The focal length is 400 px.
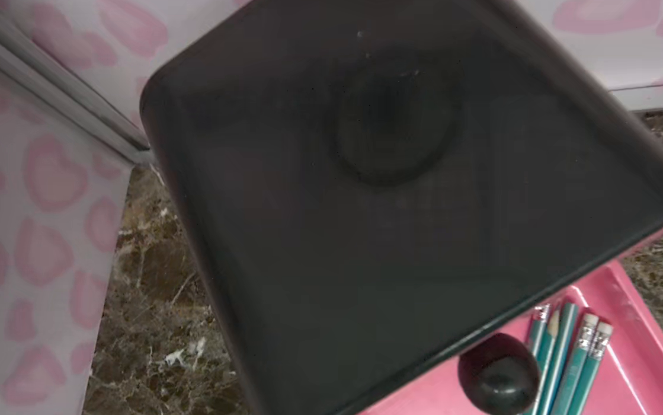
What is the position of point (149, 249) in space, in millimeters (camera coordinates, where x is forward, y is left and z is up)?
(416, 192, -42)

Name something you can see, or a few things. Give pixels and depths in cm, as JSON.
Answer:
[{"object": "small rounded black cabinet", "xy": [384, 164], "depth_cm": 17.0}, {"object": "teal-green pencils", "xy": [563, 399], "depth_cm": 22.1}]

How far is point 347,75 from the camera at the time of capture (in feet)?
0.627

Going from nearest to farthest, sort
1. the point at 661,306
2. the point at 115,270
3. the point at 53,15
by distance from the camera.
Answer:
the point at 661,306 < the point at 53,15 < the point at 115,270

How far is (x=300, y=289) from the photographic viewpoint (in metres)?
0.159

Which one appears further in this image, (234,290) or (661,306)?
(661,306)

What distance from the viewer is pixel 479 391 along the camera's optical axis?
151 mm

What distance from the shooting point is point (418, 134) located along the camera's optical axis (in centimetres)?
17.1

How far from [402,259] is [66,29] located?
364mm

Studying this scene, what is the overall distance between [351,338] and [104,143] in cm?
41.8

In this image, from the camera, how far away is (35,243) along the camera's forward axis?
379 millimetres

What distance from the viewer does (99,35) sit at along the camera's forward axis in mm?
358

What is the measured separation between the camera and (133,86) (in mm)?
414

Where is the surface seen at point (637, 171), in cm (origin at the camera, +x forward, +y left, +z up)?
(14.3, -10.7, 1.1)

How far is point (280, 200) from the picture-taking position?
176 mm

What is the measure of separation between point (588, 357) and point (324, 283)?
0.560 feet

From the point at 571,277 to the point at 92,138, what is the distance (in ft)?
1.542

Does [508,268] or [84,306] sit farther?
[84,306]
